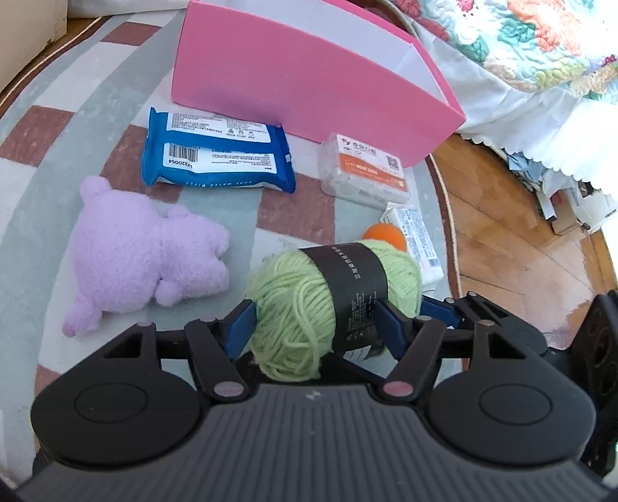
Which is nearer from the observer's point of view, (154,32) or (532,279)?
(154,32)

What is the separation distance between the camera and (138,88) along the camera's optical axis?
0.223 meters

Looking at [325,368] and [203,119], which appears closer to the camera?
[325,368]

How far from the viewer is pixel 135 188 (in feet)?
0.609

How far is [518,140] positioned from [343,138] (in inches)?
20.89

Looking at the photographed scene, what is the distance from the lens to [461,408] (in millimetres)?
49

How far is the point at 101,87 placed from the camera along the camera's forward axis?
0.664 feet

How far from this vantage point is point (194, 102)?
23.6cm

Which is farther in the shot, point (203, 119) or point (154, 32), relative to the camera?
point (154, 32)

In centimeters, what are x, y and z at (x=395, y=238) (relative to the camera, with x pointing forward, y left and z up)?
(23.2, -7.0, 0.0)

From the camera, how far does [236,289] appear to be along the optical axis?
0.192 m

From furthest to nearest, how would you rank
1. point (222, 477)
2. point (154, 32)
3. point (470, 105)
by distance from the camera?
1. point (470, 105)
2. point (154, 32)
3. point (222, 477)

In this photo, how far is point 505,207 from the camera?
0.499 metres

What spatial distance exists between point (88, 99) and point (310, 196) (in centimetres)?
24.5

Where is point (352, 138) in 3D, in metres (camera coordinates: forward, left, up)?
(0.285, -0.043, 0.103)

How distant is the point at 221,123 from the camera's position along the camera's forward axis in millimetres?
221

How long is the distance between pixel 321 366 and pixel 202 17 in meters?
0.249

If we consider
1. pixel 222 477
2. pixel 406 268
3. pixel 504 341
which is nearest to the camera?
pixel 222 477

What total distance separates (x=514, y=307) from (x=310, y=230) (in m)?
0.367

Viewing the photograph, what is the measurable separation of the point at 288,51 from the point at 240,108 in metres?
0.076

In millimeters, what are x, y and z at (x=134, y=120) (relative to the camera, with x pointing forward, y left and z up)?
(207, 159, 106)

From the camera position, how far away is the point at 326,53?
0.648ft

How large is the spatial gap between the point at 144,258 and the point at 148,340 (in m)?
0.077
